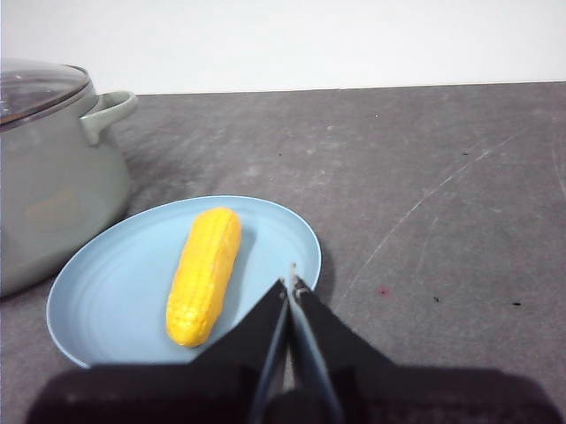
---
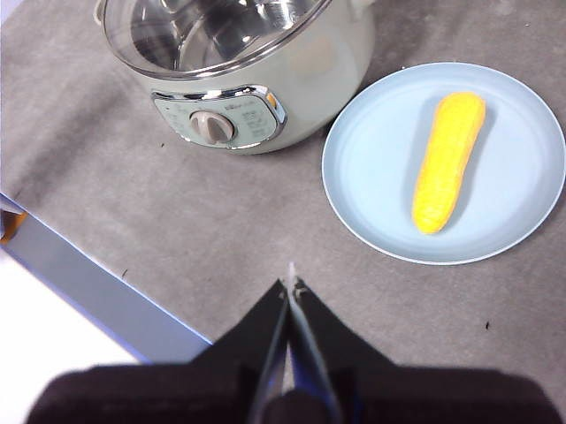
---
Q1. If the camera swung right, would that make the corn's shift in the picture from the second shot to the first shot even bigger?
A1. Yes.

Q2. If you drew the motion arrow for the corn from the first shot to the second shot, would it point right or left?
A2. Right.

